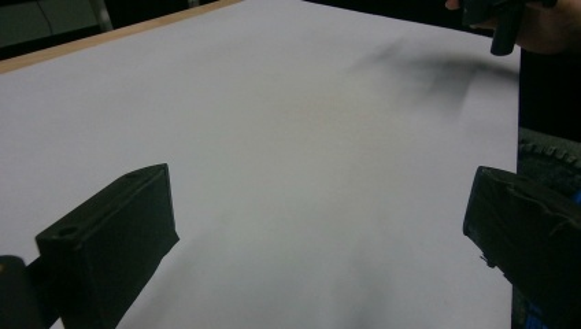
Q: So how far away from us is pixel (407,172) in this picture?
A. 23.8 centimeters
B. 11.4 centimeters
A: A. 23.8 centimeters
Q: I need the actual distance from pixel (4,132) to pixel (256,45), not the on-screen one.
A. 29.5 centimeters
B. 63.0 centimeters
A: A. 29.5 centimeters
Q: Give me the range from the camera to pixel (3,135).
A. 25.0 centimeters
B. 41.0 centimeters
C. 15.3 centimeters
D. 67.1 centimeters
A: A. 25.0 centimeters
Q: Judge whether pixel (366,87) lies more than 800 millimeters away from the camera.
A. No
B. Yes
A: A. No
